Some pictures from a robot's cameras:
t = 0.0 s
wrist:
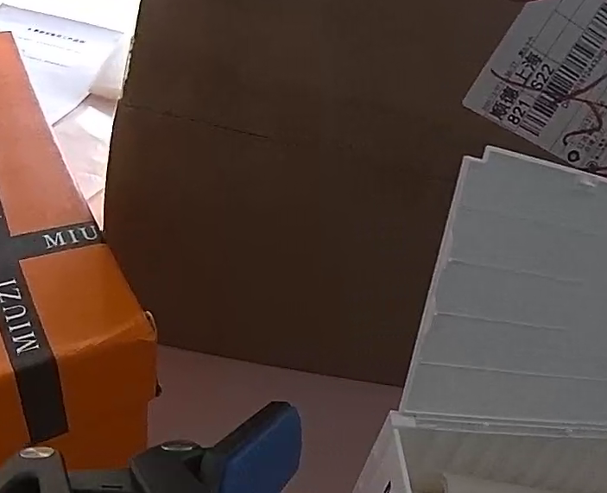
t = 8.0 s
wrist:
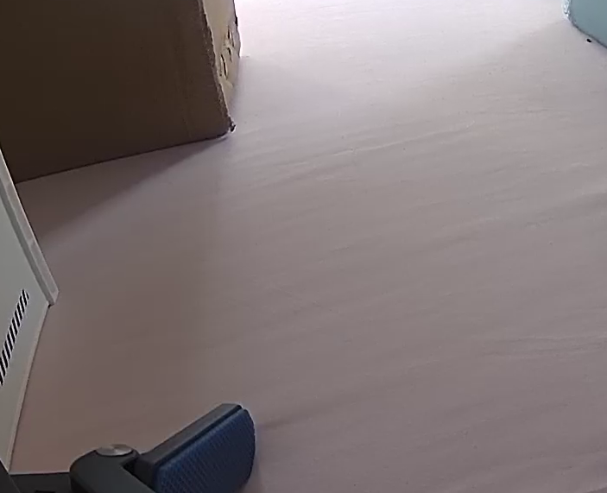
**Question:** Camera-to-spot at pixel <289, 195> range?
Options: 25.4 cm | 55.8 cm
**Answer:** 25.4 cm

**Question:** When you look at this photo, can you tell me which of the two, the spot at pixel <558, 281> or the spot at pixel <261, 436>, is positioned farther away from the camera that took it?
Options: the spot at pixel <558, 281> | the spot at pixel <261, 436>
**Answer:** the spot at pixel <558, 281>

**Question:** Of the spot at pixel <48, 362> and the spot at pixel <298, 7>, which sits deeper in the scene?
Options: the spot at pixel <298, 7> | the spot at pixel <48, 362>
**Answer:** the spot at pixel <298, 7>

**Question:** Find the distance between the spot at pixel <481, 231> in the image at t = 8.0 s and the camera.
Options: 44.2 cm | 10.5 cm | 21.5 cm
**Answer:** 21.5 cm

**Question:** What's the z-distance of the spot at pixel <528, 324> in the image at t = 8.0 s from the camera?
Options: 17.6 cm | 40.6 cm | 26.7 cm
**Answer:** 17.6 cm

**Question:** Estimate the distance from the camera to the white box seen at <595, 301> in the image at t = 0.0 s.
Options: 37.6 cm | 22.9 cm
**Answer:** 22.9 cm

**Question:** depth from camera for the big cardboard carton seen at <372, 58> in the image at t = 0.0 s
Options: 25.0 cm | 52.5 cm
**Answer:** 25.0 cm

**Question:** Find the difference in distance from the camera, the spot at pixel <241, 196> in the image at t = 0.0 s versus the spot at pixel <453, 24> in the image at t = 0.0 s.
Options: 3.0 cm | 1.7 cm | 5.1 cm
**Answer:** 5.1 cm

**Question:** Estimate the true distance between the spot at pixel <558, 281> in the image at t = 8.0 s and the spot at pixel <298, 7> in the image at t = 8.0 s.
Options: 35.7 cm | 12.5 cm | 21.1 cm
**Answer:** 35.7 cm

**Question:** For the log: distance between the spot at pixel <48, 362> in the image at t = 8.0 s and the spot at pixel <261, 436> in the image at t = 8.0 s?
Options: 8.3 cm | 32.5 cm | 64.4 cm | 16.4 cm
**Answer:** 8.3 cm

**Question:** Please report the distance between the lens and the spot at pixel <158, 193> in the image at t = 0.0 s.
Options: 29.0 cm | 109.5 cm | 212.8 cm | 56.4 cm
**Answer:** 29.0 cm

